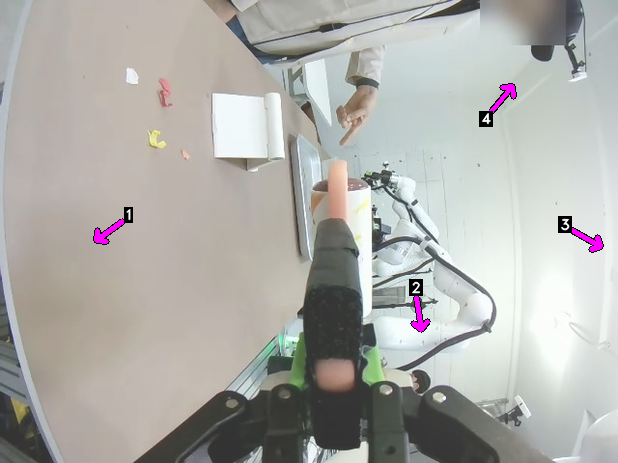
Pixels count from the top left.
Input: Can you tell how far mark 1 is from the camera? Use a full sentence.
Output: The estimated depth of mark 1 from the camera is 27 cm.
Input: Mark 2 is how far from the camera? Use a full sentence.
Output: The distance between the lens and mark 2 is 107 cm.
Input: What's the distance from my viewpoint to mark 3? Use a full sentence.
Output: The camera sees mark 3 at a depth of 199 cm.
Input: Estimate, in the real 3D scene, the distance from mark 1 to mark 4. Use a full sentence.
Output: Mark 4 lies at a distance from mark 1 of about 423 cm.
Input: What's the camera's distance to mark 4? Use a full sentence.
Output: From the viewpoint of this photo, mark 4 is 324 cm away.
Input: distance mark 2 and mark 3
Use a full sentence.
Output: Going straight from mark 2 to mark 3 covers 205 cm.
